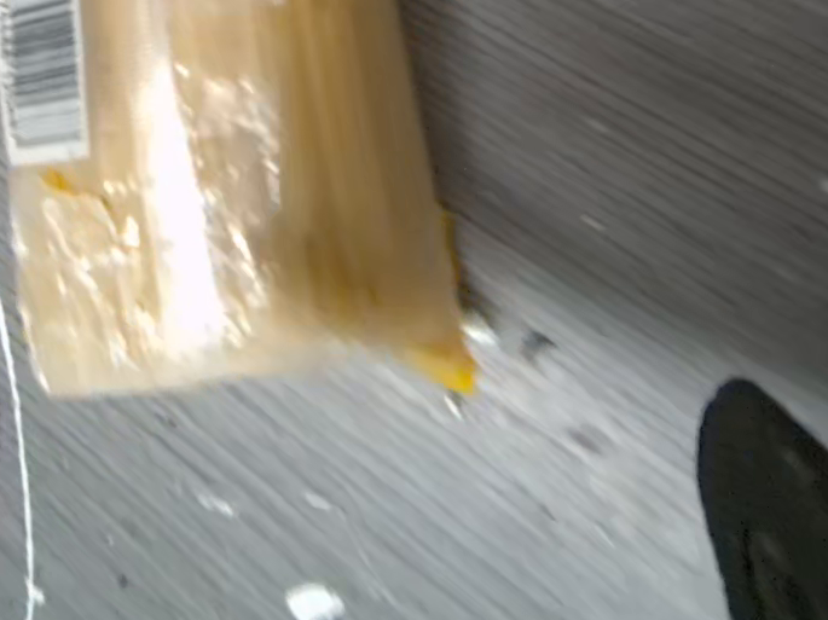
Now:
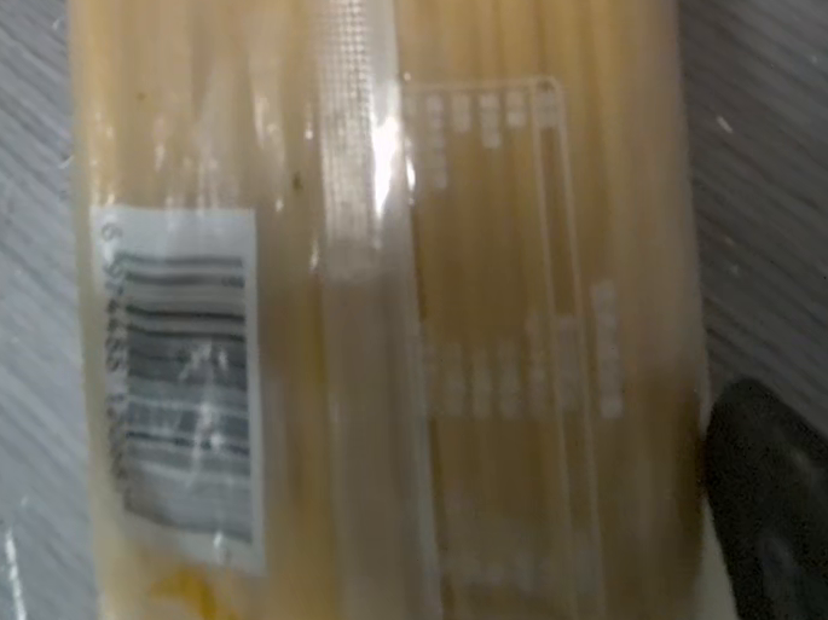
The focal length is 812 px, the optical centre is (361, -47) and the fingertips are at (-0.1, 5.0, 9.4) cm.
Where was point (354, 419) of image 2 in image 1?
[127, 32]
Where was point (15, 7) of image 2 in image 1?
out of view
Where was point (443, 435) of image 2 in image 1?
[178, 35]
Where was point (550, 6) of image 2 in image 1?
out of view
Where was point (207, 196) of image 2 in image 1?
out of view
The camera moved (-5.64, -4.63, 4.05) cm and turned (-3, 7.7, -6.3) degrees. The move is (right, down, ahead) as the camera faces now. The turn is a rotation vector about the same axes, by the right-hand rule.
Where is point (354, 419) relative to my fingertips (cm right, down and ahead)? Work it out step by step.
Same point in image 1: (127, 32)
Lens distortion: small
Without the rotation = (127, 32) rotated by (3, -7.7, 6.3) degrees = (-1, -41)
Parallax in y = -41 - 419 = -460 px
Pixels from centre = -41 - (-47) = 6 px
Depth = (focal length * move down - pixels from centre * move ahead) / parallax = (812 * (-4.63) - 6 * 4.05) / (-460) = (-3759.56 - 24.3) / (-460) = -3783.86 / (-460) = 8.2 cm
Right of the camera: about -0.1 cm
Down from the camera: about 4.4 cm
Offset = (right, down, depth) - fingertips = (-0.1, 4.4, 8.2) - (-0.1, 5.0, 9.4) = (0.0, -0.6, -1.2) cm
Would closing now pinch that exact spot? maybe
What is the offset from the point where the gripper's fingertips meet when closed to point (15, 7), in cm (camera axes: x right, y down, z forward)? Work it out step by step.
Same point in image 1: out of view, so can't triangulate
Depth by eye: about 13.1 cm
Right of the camera = (x - centre x) * depth / focal length = (15 - 361) * 13.1 / 812 = -5.6 cm
Down from the camera = (y - centre y) * depth / focal length = (7 - (-47)) * 13.1 / 812 = 0.9 cm
Offset = (right, down, depth) - fingertips = (-5.6, 0.9, 13.1) - (-0.1, 5.0, 9.4) = (-5.5, -4.1, 3.7) cm
Would closing now pinch that exact spot? no
